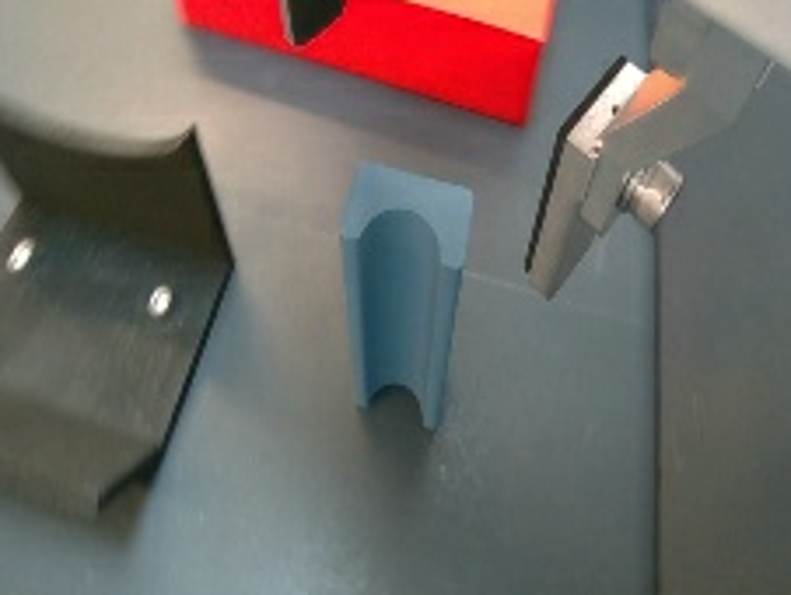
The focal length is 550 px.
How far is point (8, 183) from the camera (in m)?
0.274
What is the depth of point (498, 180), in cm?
30.3
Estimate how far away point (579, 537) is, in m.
0.221
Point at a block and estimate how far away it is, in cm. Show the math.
Position in the image: (404, 239)
Edge pixels: (347, 288), (458, 305)
Apparent size = sqrt((458 - 347)**2 + (305 - 288)**2) = 112 px
True size ~ 3.7 cm
Depth = focal length * true size / apparent size = 550 * 3.7 / 112 = 18.2 cm
